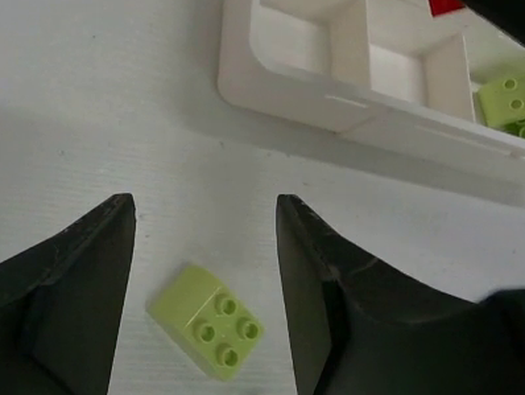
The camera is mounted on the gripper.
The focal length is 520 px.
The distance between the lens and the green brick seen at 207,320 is 0.240 m.
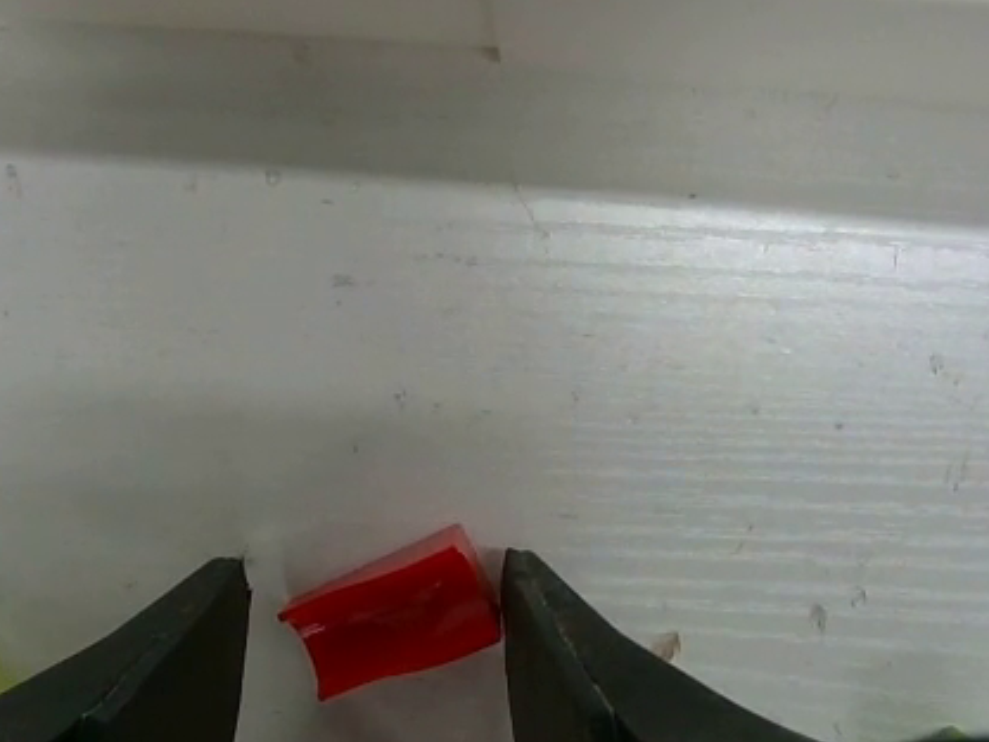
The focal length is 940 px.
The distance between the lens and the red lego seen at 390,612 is 0.146 m.
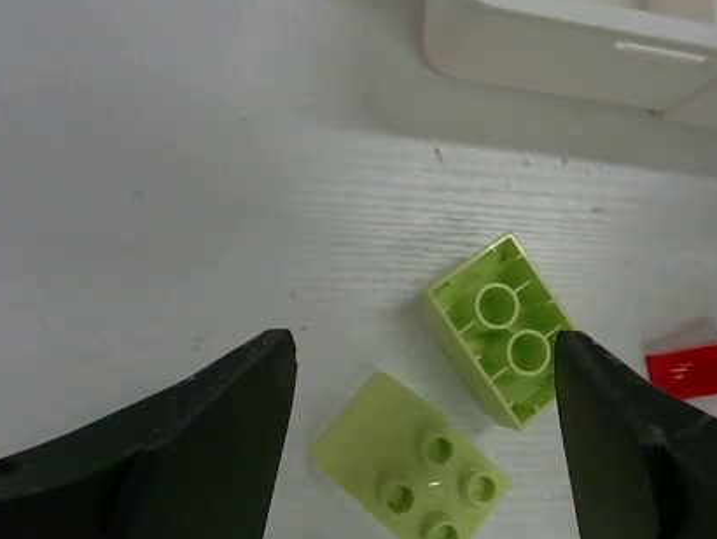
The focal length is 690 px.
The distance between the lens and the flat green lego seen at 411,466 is 0.183 m.
